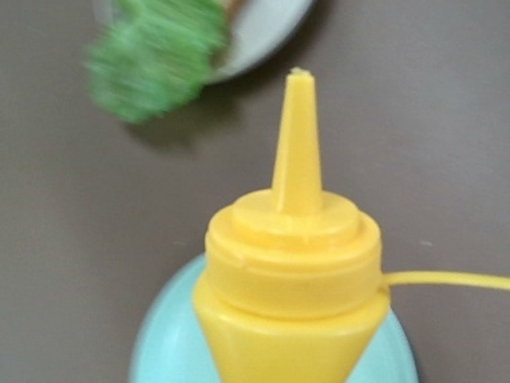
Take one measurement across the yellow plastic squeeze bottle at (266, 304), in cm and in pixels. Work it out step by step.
Actual span ≈ 3.8 cm
Endpoints: (201, 276), (364, 347)
Span in pixels = sqrt((364 - 201)^2 + (347 - 276)^2) = 178 px
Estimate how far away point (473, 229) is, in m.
0.321
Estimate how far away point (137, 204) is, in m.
0.413
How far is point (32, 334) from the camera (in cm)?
43.2
